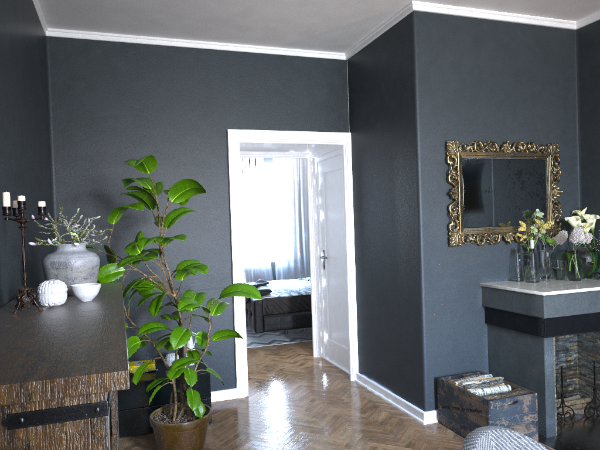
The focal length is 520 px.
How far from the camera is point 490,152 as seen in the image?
12.7 ft

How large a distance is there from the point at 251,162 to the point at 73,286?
712 cm

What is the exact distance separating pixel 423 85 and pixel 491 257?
4.53ft

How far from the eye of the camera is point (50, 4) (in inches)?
139

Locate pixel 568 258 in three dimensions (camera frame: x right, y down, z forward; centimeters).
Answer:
(204, 19, 394)

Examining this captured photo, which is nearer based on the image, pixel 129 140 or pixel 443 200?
pixel 443 200

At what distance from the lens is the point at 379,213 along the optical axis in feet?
14.1

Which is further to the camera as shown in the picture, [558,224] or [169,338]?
[558,224]

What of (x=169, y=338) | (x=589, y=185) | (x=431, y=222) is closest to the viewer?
(x=169, y=338)

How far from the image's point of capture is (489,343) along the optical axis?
3.90 m

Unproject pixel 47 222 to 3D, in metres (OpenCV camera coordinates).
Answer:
(-1.76, -0.08, 3.61)

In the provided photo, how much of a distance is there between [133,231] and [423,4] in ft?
9.08

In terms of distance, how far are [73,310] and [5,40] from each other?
1407mm

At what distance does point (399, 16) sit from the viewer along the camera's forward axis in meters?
3.84

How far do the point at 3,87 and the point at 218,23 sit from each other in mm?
1998

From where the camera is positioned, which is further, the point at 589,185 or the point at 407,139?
the point at 589,185

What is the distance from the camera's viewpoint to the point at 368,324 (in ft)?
14.9

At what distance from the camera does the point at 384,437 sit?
3505 millimetres

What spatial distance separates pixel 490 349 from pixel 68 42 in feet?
13.0

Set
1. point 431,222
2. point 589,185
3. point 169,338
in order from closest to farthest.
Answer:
point 169,338 < point 431,222 < point 589,185

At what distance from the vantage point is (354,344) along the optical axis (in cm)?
476

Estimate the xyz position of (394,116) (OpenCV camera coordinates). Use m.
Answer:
(0.73, -0.89, 3.99)

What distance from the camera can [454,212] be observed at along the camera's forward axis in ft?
12.4
